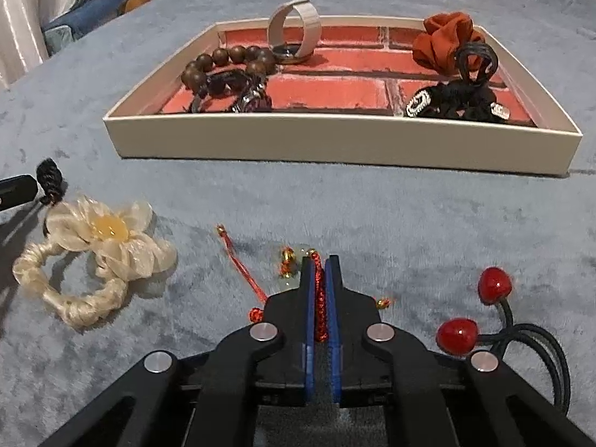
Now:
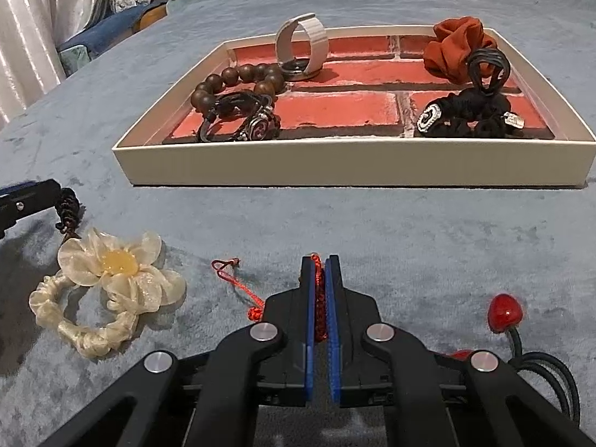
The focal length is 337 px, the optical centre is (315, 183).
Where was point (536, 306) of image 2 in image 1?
[524, 282]
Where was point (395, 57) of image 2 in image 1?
[384, 47]
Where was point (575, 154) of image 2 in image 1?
[559, 143]
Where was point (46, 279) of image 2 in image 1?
[32, 246]
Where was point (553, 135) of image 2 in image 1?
[537, 126]
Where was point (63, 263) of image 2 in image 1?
[51, 227]
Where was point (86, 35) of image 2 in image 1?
[71, 16]
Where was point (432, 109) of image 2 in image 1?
[422, 95]
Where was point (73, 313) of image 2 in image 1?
[57, 283]
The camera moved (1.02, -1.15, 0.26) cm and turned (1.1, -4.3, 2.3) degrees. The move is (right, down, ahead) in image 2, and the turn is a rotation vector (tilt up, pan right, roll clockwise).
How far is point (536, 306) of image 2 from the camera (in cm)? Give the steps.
Same point in image 1: (524, 282)
Lens distortion: too large to triangulate
Depth by eye ≈ 12.3 cm
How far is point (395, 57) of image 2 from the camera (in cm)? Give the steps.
Same point in image 1: (384, 47)
Lens distortion: too large to triangulate
Depth by eye ≈ 35.2 cm
